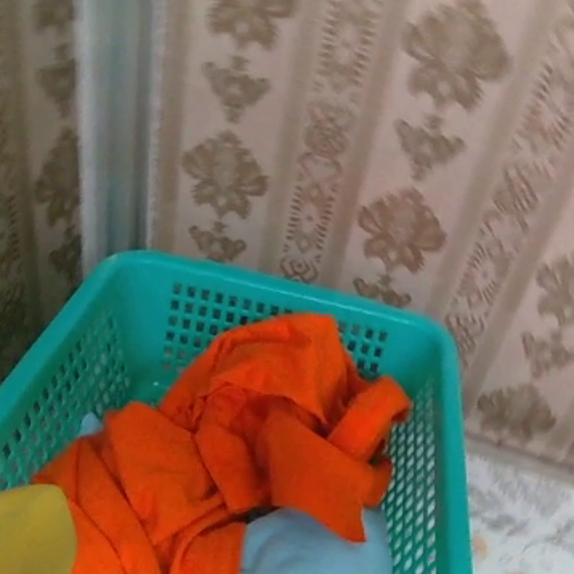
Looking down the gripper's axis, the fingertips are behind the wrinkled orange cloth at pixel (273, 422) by 23.9 cm.
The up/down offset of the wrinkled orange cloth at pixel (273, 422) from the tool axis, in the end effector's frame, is 17.6 cm down.
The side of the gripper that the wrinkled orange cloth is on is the left.
